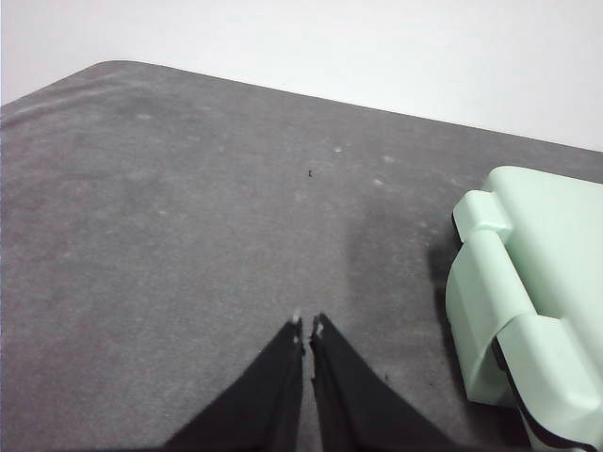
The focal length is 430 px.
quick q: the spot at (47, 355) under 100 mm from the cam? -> No
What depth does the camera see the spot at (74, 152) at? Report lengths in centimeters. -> 41.0 cm
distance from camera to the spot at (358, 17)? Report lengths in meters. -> 0.622 m
